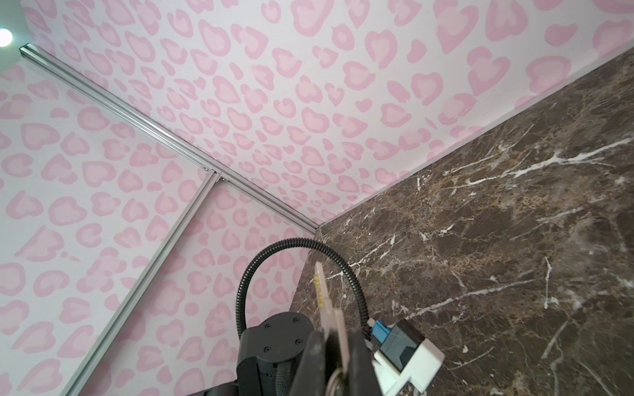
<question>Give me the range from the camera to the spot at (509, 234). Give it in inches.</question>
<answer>Close to 13.7 inches.</answer>
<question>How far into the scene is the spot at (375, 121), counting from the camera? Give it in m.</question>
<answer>Somewhere near 0.595 meters.</answer>
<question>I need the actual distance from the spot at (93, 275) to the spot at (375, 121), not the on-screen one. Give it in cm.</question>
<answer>approx 77.1 centimeters</answer>
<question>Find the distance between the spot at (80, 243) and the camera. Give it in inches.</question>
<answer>I'd say 28.3 inches.</answer>
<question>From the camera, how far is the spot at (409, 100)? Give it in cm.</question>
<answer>It's about 52.9 centimeters away.</answer>
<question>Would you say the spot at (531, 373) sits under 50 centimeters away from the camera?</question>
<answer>yes</answer>
